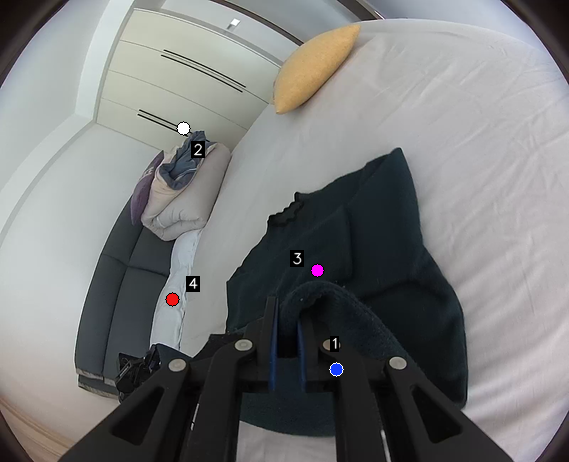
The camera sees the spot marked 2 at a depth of 2102 mm.
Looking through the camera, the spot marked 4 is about 1084 mm away.
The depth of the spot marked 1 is 65 mm.
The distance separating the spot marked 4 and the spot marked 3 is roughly 1084 mm.
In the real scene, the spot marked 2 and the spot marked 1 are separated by 2728 mm, point to point.
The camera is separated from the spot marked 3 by 285 mm.
